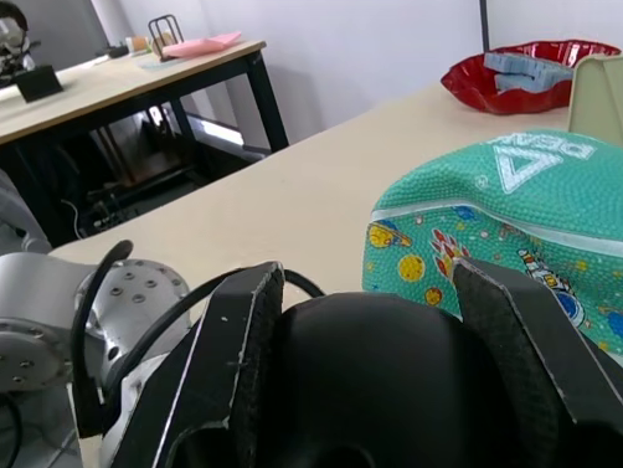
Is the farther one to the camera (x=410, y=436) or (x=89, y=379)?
(x=89, y=379)

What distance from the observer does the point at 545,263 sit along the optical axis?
0.603 ft

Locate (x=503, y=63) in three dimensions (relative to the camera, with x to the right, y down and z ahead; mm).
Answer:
(282, -249, 708)

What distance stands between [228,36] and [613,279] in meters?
1.409

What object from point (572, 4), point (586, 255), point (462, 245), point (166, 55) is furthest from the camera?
point (166, 55)

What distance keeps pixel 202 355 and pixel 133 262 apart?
223 mm

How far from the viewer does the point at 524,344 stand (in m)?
0.064

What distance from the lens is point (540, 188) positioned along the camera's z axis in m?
0.183

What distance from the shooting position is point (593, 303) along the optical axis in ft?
0.577

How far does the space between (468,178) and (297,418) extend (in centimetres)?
15.7

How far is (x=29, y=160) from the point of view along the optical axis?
1227 millimetres

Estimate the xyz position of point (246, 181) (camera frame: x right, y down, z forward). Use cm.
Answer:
(-9.1, -7.3, 68.9)

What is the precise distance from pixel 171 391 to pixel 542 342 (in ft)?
0.159

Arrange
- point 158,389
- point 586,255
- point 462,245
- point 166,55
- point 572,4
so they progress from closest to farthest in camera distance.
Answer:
point 158,389 < point 586,255 < point 462,245 < point 572,4 < point 166,55

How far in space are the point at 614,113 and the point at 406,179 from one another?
0.319 metres

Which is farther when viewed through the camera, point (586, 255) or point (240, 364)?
point (586, 255)

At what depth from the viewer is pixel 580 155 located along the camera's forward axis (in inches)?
7.24

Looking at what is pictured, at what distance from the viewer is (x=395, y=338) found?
2.89 inches

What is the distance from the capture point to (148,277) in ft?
0.873

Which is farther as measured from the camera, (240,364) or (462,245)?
(462,245)

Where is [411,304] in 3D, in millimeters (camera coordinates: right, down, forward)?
(17, 12, 82)

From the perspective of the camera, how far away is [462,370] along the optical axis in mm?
70
